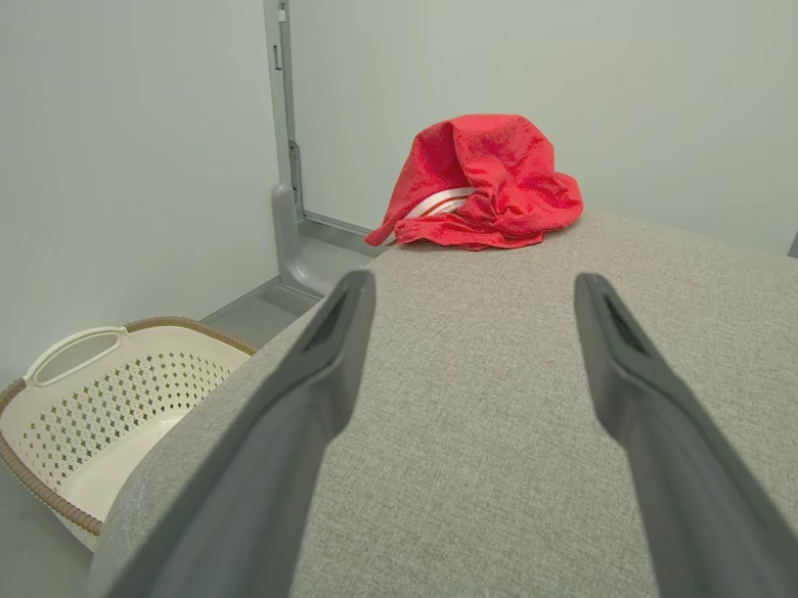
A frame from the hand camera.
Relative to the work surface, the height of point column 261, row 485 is 16.5 centimeters.
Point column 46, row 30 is 14.3 centimeters above the work surface.
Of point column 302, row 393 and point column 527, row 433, point column 302, row 393 is higher.
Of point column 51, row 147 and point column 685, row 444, point column 51, row 147 is lower.
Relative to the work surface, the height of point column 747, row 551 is 16.8 centimeters.
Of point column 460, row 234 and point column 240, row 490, point column 460, row 234 is lower.
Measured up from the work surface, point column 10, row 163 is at 2.9 centimeters.
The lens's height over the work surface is 22.4 centimeters.
